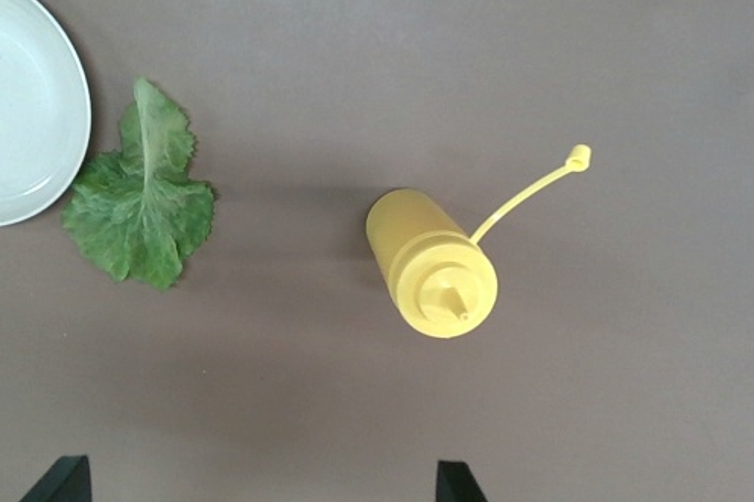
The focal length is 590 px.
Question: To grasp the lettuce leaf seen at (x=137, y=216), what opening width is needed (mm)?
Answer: 113 mm

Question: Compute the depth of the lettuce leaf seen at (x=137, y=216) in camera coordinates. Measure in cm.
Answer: 48.8 cm

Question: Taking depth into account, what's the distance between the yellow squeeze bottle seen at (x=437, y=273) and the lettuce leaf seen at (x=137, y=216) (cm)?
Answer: 26.3 cm

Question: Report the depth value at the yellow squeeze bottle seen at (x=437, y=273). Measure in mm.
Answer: 345 mm

